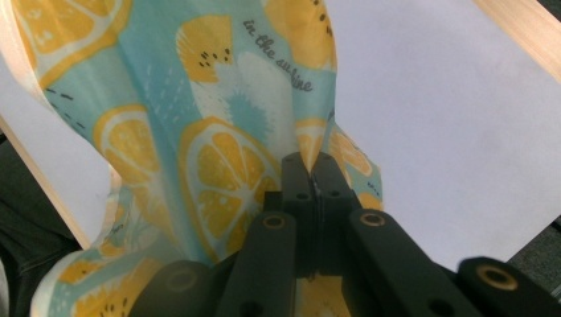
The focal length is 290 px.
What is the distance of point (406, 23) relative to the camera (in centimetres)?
31.9

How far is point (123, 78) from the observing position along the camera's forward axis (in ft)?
0.312

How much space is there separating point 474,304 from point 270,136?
8.3 centimetres

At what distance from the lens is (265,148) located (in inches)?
4.56

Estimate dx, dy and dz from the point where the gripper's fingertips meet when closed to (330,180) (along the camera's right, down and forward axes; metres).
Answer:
(0.007, 0.000, -0.022)

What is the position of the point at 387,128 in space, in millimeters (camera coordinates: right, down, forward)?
(115, -32, 310)

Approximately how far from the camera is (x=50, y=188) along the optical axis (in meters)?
0.332

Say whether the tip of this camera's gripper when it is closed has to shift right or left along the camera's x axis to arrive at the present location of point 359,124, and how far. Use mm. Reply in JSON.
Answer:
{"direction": "right", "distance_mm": 77}

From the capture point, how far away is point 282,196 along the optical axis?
0.083 meters

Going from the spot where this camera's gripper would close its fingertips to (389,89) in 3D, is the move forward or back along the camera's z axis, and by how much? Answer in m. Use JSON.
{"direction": "forward", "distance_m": 0.201}

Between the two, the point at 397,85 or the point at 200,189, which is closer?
the point at 200,189

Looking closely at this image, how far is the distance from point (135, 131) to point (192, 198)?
31 millimetres

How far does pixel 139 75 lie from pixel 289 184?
0.207 feet

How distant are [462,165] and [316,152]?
0.263m

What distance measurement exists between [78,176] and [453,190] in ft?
1.355

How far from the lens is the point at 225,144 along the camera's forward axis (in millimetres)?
111

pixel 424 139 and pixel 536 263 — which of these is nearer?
pixel 424 139

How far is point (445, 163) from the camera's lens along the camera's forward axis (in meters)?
0.301

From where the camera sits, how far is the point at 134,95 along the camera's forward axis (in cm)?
9.6

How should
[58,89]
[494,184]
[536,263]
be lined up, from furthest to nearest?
[536,263] > [494,184] > [58,89]

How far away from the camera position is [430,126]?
1.004ft

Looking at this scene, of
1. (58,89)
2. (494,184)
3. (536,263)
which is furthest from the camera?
(536,263)

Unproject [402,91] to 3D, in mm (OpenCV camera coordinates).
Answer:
(133, -72, 312)

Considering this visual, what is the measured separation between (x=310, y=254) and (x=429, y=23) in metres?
0.335

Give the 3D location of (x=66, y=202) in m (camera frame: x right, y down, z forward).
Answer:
(-0.245, 0.051, 0.327)

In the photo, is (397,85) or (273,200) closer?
(273,200)

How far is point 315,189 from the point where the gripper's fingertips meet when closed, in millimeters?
25
